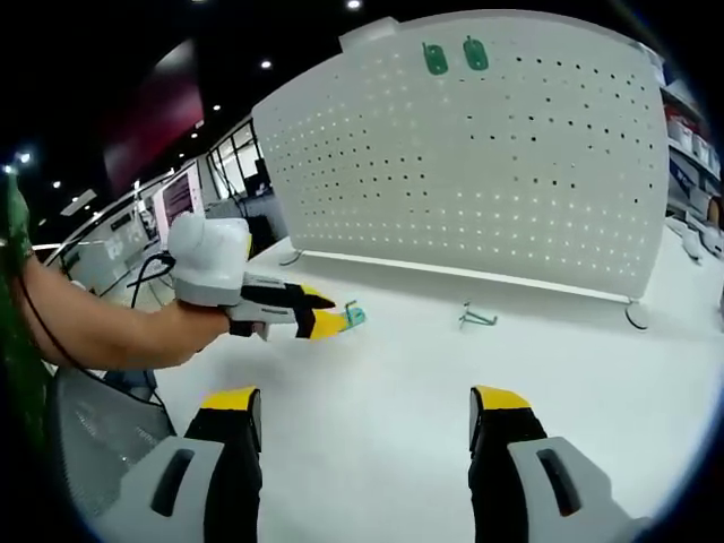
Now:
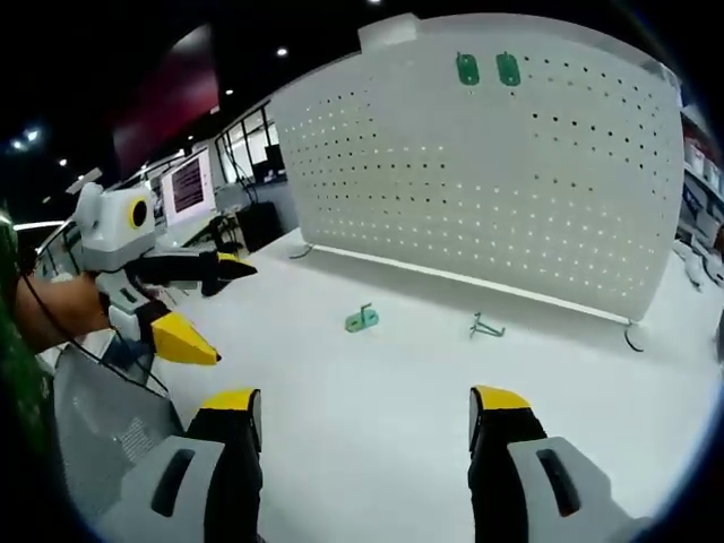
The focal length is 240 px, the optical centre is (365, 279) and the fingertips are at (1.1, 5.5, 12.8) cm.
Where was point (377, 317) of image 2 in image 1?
[363, 314]
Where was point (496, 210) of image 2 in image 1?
[478, 197]
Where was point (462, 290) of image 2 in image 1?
[451, 282]
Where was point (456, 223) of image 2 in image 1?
[439, 214]
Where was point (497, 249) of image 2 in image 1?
[483, 237]
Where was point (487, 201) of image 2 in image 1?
[468, 189]
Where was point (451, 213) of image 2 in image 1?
[433, 204]
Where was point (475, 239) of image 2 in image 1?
[460, 228]
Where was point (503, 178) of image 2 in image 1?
[482, 164]
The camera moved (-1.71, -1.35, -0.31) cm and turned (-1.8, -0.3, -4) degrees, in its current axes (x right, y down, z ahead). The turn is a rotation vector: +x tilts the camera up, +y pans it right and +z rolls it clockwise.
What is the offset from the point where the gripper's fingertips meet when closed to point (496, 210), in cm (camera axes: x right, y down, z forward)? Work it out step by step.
Match in image 1: (478, 197)
Lens distortion: large, but it has little effect on this depth
Corrected for the turn = (478, 197) rotated by (1.8, 0.3, 4) degrees = (487, 197)
Disparity in y = 197 − 210 = -13 px
Pixels from centre = 197 − 279 = -82 px
Depth = (focal length × move down − pixels from centre × move ahead) ÷ disparity = (240 × (-1.35) − (-82) × (-0.31)) ÷ (-13) = (-324 − 25.42) ÷ (-13) = -349.42 ÷ (-13) = 26.9 cm
Right of the camera ≈ 17.0 cm
Down from the camera ≈ -8.9 cm
Offset = (right, down, depth) − fingertips = (17.0, -8.9, 26.9) − (1.1, 5.5, 12.8) = (15.9, -14.4, 14.1) cm
If I closed now, would that point be between the fingertips? no
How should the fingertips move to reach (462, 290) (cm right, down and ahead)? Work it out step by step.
Match in image 1: (451, 282)
Lens distortion: too large to triangulate
Depth ≈ 34.5 cm
Right of the camera ≈ 14.7 cm
Down from the camera ≈ 1.6 cm
Offset = (right, down, depth) − fingertips = (14.7, 1.6, 34.5) − (1.1, 5.5, 12.8) = (13.6, -3.9, 21.7) cm
If I closed now, would that point be between the fingertips? no
